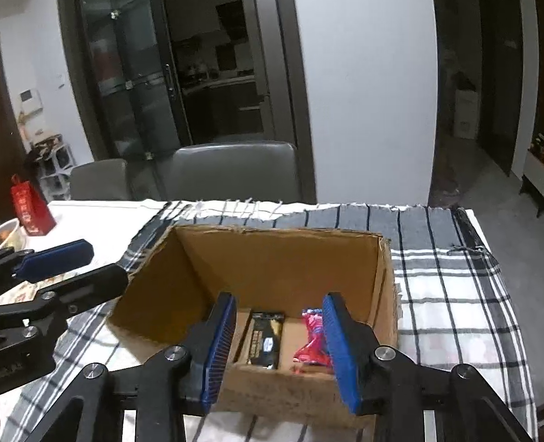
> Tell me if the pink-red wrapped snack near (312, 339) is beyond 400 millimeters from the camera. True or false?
false
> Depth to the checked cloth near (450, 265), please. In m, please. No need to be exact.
roughly 0.38 meters
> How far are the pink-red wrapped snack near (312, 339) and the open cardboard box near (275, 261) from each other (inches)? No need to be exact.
roughly 4 inches
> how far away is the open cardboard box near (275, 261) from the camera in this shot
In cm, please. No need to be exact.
roughly 30 centimeters
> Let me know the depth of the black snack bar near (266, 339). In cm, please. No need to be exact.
roughly 32 centimeters
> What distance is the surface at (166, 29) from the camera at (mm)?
roughly 1198 millimeters
